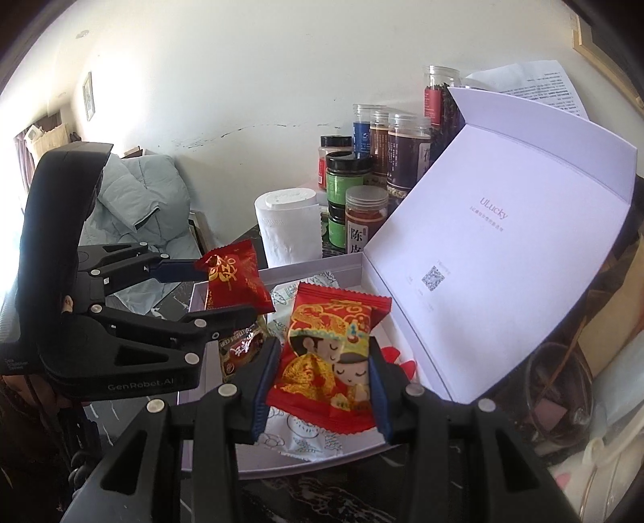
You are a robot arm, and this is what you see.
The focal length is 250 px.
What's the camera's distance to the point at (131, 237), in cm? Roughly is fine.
Around 62cm.
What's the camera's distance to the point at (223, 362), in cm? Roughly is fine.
Around 23cm.
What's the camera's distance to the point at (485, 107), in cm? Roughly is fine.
Around 16cm.
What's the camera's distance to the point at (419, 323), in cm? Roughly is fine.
Around 22cm.
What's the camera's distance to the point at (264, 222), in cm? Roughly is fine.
Around 29cm.
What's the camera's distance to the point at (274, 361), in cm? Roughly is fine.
Around 10cm.
